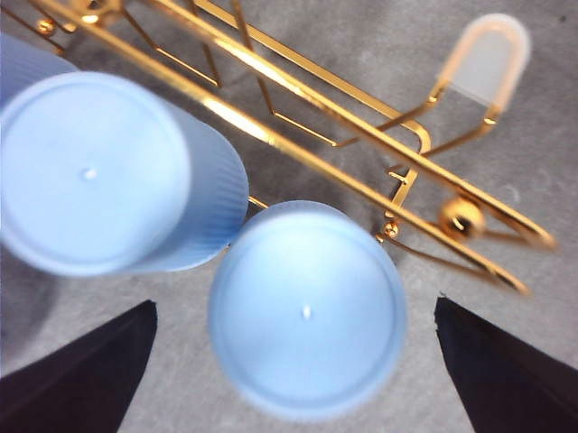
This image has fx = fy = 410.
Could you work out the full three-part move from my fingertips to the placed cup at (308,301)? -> right by 0.1 inches, then up by 0.3 inches, then back by 0.3 inches
